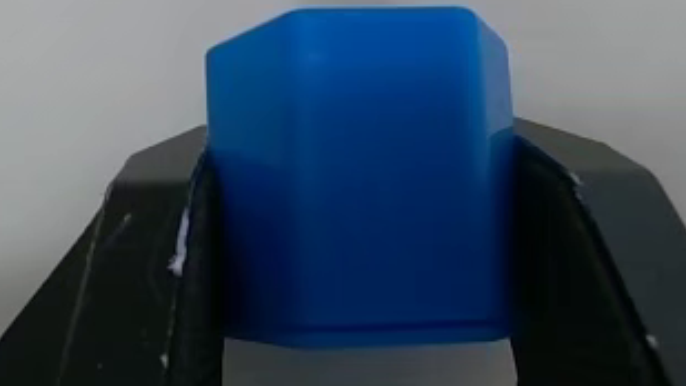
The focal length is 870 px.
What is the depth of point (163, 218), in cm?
7.3
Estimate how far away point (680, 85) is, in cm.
10.8
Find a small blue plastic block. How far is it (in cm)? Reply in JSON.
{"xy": [362, 169], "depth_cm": 7.7}
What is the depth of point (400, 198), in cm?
7.7
